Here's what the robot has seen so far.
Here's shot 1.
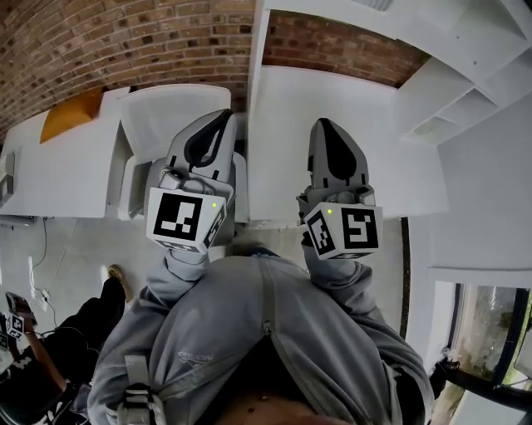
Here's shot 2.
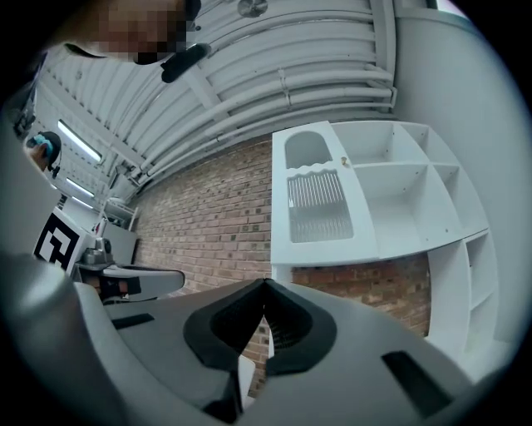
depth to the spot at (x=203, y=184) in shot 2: 120 centimeters.
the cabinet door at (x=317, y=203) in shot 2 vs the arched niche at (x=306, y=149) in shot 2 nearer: The cabinet door.
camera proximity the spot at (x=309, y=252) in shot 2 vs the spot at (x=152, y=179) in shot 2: The spot at (x=309, y=252) in shot 2.
